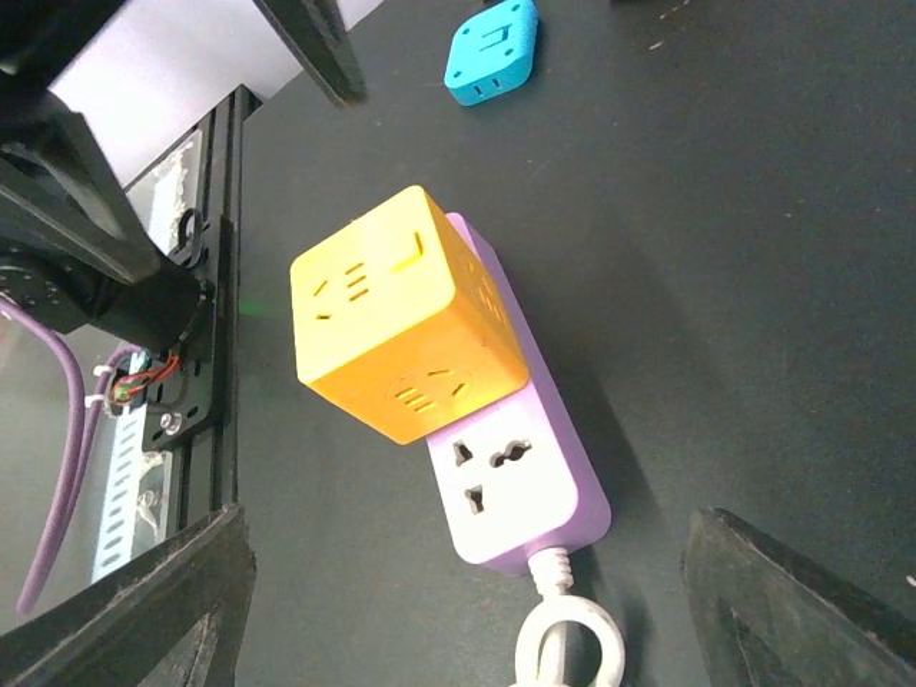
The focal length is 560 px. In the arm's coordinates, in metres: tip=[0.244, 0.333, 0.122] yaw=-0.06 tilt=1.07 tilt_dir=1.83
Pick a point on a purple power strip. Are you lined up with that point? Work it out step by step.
Purple power strip: pixel (520, 490)
Going straight down, the gripper lands at: (645, 603)
Offset right in the picture ≈ -0.029 m
Offset up in the picture ≈ 0.034 m
Picture right, in the arm's axes = (cos(yaw), sin(yaw)) = (cos(-0.06), sin(-0.06)) = (0.998, -0.060)
Picture up, in the arm's axes = (-sin(yaw), cos(yaw)) = (0.060, 0.998)
Move = offset right × picture right + offset up × picture up = -0.029 × (0.998, -0.060) + 0.034 × (0.060, 0.998) = (-0.027, 0.036) m
New position = tip + move = (0.244, 0.333) + (-0.027, 0.036) = (0.217, 0.369) m
Distance to move = √((-0.027)² + 0.036²) = 0.045 m
Lined up (within 0.02 m)? 0.045 ≥ 0.02, so no
